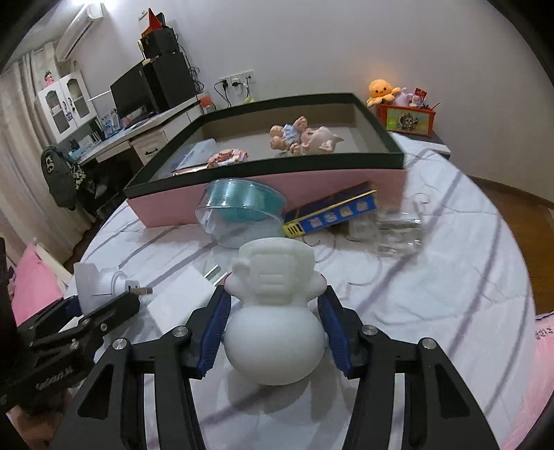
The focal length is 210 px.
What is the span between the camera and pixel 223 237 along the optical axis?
175 millimetres

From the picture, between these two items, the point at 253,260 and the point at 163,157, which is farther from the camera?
the point at 163,157

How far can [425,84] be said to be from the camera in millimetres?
774

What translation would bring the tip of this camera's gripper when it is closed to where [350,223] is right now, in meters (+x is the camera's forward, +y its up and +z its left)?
(0.022, 0.047, -0.056)

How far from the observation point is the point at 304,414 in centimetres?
8.5

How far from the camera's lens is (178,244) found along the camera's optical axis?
0.645ft

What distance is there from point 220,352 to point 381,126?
23.5cm

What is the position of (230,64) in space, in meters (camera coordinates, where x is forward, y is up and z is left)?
(1.016, 1.103, 0.271)

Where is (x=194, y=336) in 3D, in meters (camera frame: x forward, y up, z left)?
(0.074, -0.039, 0.031)

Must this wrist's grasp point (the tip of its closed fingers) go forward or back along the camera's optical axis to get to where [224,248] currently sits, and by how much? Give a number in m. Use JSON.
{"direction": "forward", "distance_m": 0.052}

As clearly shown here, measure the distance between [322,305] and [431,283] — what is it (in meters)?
0.087

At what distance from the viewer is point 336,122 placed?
30.9cm

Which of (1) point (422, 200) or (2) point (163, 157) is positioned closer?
(1) point (422, 200)

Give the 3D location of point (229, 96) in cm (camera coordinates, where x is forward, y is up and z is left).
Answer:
(118.5, 94.8, 29.1)

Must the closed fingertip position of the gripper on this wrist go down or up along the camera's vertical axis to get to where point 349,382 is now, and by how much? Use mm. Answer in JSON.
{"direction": "down", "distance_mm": 44}

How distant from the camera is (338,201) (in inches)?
5.88

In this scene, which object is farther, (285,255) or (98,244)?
(98,244)

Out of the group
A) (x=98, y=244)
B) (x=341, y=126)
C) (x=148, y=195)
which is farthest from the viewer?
(x=341, y=126)

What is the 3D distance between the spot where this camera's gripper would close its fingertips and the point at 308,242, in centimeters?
5.6

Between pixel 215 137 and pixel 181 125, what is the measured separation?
36.69 inches

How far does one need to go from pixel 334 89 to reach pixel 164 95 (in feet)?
3.318

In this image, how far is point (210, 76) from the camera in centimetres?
109.5

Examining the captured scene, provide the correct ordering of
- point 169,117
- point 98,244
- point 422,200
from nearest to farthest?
1. point 422,200
2. point 98,244
3. point 169,117

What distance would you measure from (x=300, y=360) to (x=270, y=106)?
0.362m

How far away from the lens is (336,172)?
148 millimetres

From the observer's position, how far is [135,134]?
0.952 meters

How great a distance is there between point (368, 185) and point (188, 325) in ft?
0.472
